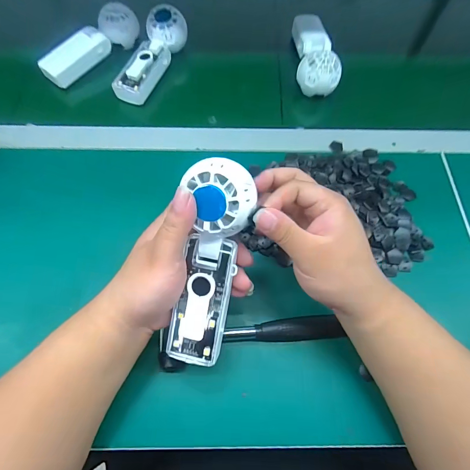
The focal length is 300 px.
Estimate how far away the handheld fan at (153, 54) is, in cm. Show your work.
Edge pixels: (177, 9), (127, 103)
Actual size ~ 16.4 cm
Size in pixels = sqrt((177 - 127)**2 + (103 - 9)**2) = 106 px
Distance from the camera = focal length * actual size / size in pixels = 300 * 16.4 / 106 = 46.4 cm
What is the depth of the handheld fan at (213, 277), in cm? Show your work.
Edge pixels: (222, 157), (196, 365)
Actual size ~ 17.7 cm
Size in pixels = sqrt((222 - 196)**2 + (365 - 157)**2) = 210 px
Distance from the camera = focal length * actual size / size in pixels = 300 * 17.7 / 210 = 25.3 cm
